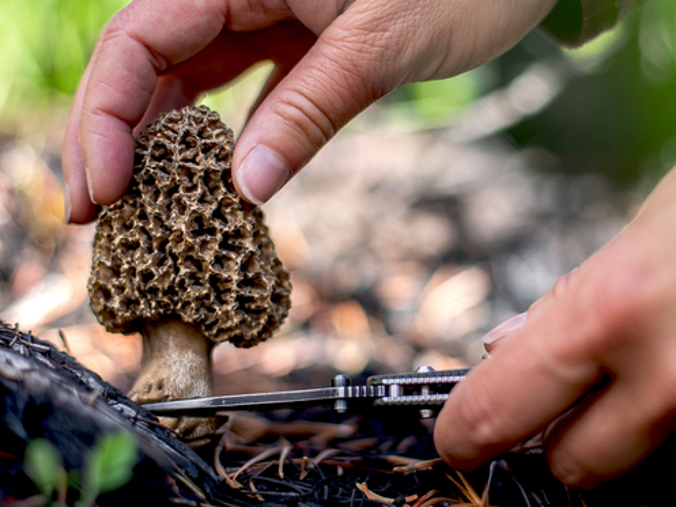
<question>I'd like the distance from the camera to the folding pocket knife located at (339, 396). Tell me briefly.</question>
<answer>Looks like 207 mm.</answer>
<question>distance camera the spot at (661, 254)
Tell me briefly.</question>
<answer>Looks like 150 mm.</answer>
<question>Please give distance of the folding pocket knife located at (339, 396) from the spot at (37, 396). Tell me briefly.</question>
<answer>Somewhere around 83 mm.</answer>
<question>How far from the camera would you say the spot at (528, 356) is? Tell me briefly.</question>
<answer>Roughly 166 mm.</answer>
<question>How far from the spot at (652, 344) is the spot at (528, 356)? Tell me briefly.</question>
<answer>roughly 26 mm</answer>
